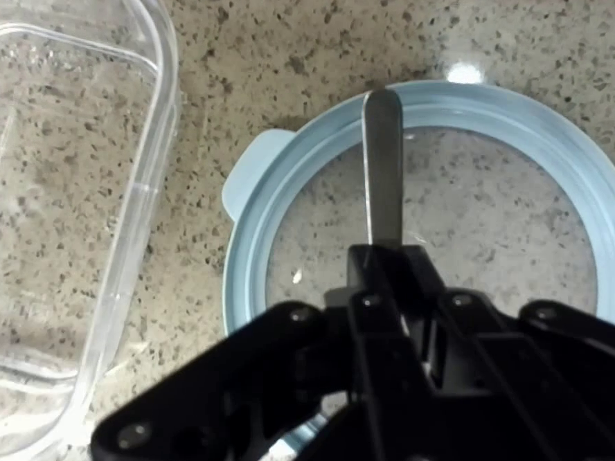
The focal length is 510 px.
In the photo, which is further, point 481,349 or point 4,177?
point 4,177

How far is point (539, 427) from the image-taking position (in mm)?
79

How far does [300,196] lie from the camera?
22.6 centimetres

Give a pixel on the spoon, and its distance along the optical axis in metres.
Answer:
(383, 167), 0.179 metres

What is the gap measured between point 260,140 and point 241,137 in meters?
0.015

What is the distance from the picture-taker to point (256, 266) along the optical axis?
8.63 inches

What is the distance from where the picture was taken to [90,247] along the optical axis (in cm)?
23.4

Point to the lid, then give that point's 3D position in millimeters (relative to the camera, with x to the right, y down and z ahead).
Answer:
[497,198], at (85, -14, 229)

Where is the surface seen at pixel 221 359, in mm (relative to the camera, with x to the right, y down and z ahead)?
(-17, 26, 103)

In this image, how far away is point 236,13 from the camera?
235 mm

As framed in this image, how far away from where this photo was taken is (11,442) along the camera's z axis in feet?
0.764

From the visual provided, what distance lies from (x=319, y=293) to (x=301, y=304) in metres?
0.101

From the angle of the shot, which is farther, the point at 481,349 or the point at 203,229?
the point at 203,229

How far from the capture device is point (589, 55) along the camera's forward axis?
235 mm

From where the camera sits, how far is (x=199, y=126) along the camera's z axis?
0.770 feet

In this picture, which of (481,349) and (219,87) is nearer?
(481,349)

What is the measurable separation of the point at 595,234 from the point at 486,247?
47mm

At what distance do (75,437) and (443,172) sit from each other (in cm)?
20.8

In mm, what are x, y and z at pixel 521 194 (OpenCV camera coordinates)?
(96, -16, 230)

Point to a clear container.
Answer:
[140, 198]
